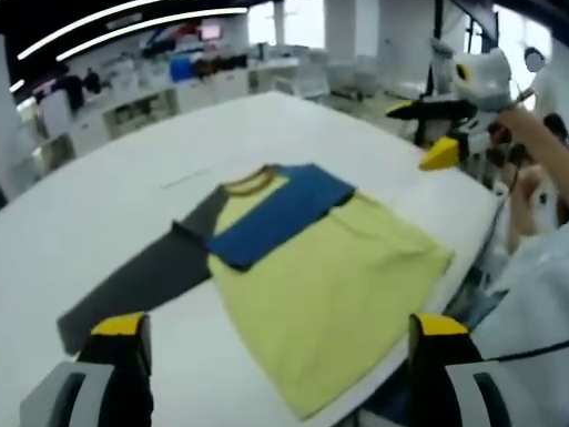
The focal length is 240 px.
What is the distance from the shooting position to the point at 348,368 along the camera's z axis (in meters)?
0.230

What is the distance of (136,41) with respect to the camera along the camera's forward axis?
3.449 m

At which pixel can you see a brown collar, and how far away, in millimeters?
(266, 178), 521 millimeters

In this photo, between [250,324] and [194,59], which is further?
[194,59]

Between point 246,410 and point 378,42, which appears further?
point 378,42

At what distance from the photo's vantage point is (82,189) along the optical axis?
547 mm

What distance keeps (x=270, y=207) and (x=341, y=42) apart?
440.6 centimetres

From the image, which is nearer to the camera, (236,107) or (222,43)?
(236,107)

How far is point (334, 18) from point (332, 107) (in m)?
2.007

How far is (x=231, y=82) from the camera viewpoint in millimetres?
2169

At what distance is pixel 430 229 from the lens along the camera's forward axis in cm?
39.9

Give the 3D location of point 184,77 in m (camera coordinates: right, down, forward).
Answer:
(-1.018, -1.418, 1.981)

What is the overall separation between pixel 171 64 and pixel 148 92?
37.7 cm

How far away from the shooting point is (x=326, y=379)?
222mm

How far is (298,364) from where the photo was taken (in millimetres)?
239

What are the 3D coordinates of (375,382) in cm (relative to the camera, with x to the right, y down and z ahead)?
(11.1, 20.1, 21.3)

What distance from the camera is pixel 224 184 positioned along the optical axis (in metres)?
0.508

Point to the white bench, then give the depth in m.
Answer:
(80,224), 0.424 m

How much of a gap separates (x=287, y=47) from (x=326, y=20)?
3.218 feet
